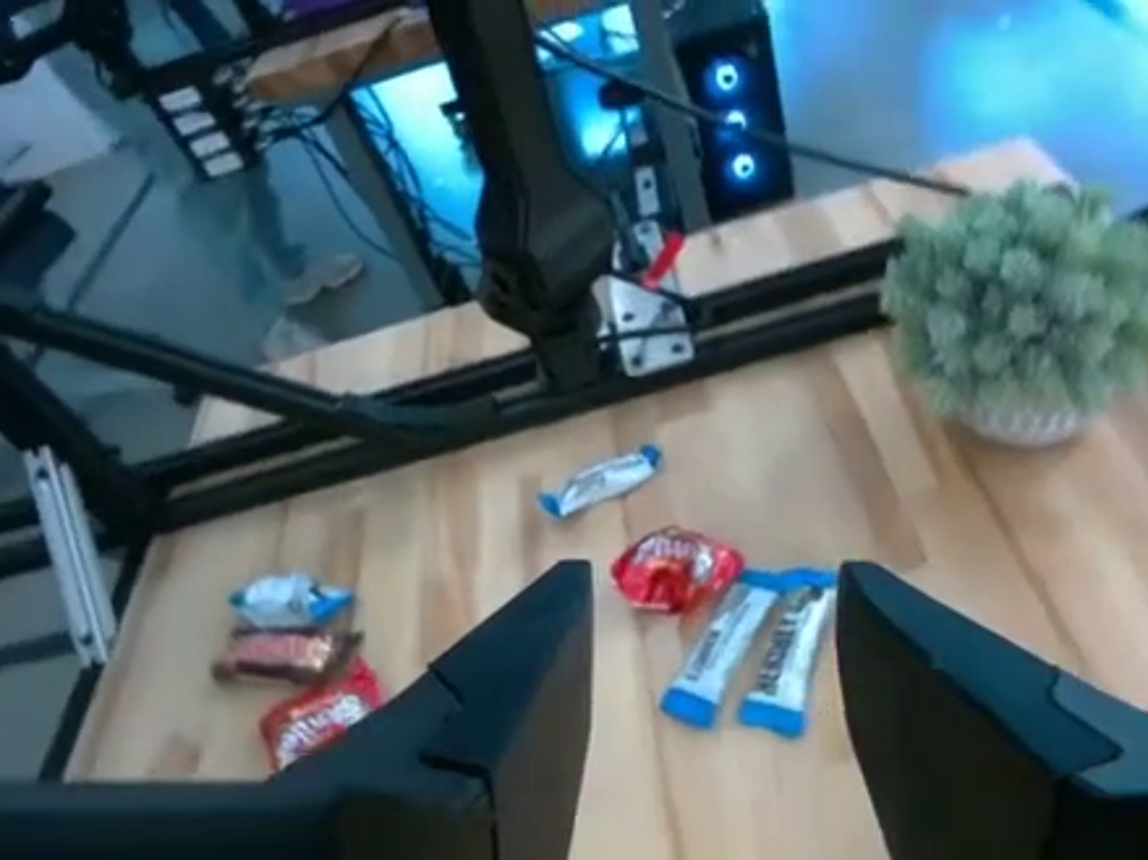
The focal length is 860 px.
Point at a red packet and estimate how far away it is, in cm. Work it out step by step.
Position in the image: (678, 565)
Edge pixels: (630, 598), (715, 542)
Size in the image = sqrt((715 - 630)^2 + (598 - 542)^2) = 102 px
True size ≈ 5.8 cm
Distance from the camera = focal length * true size / size in the image = 860 * 5.8 / 102 = 48.9 cm
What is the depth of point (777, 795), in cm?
40.4
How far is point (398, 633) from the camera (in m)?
0.531
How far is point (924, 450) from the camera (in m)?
0.521
